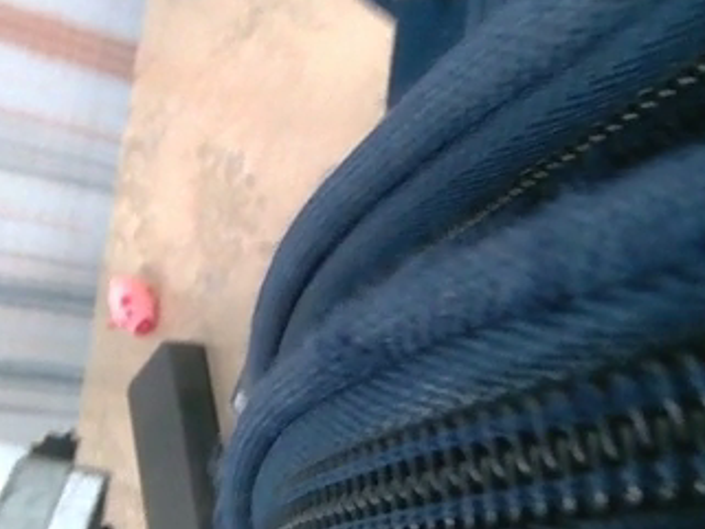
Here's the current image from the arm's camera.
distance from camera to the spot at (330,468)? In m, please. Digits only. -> 0.07
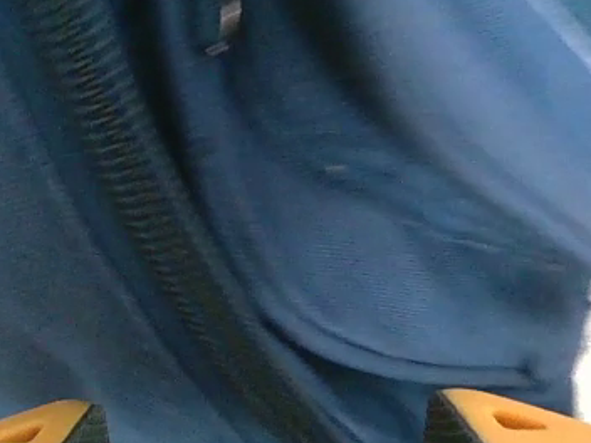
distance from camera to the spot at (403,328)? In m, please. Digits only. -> 0.15
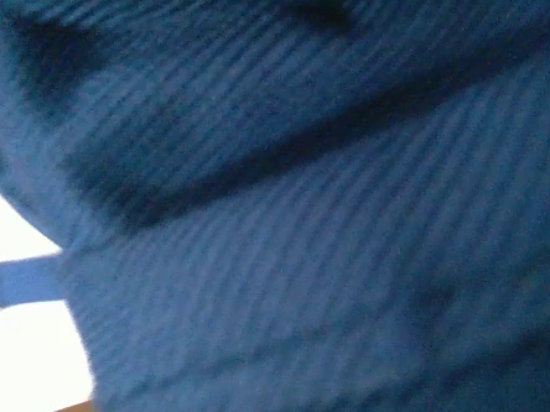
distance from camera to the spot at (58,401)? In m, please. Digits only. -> 0.26
